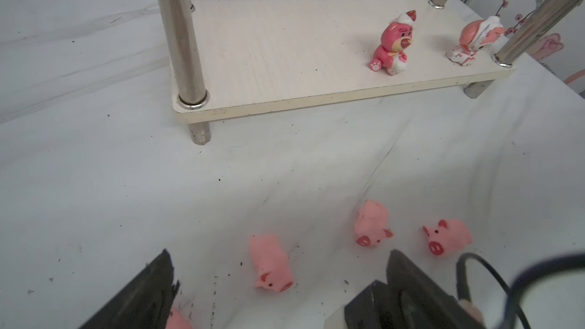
How much further along its pointing direction must the tool tip go to reach the level of the pig? Use cm. Format: JSON
Answer: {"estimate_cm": 6.8}
How much do the fingers need to go left or right to get in line with the pig? Use cm. Format: JSON Positive means right.
Answer: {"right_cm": -0.5}
